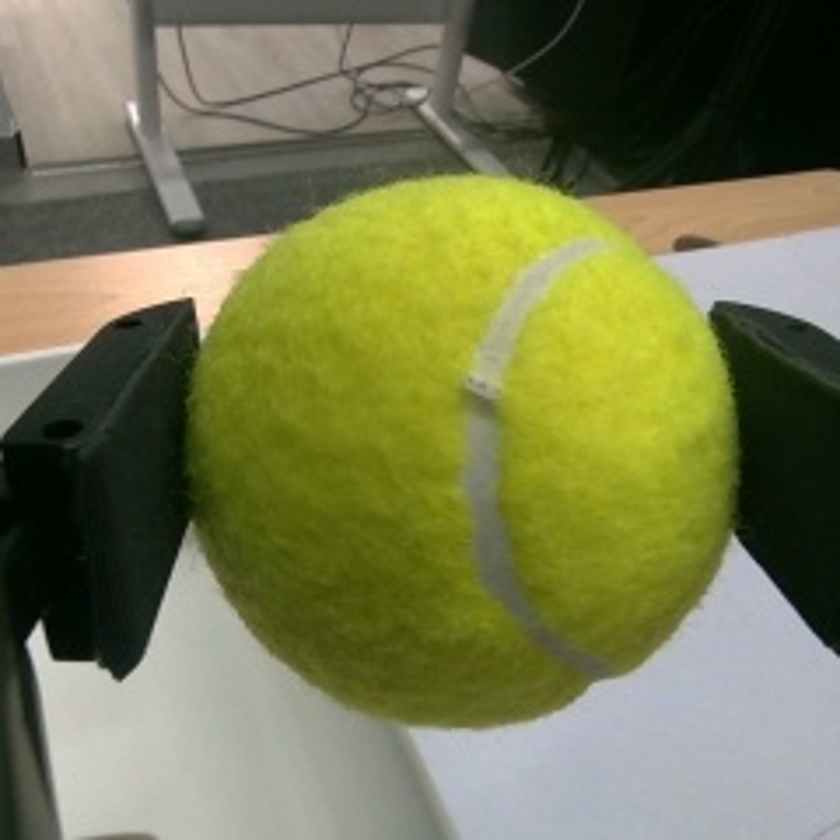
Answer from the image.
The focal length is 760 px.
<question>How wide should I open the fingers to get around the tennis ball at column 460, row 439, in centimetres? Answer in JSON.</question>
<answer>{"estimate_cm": 6.5}</answer>
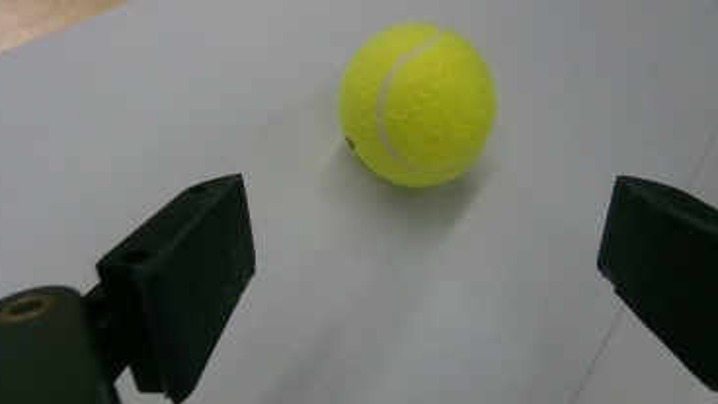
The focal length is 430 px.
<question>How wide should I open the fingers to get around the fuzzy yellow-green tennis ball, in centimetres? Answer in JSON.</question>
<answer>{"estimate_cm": 6.1}</answer>
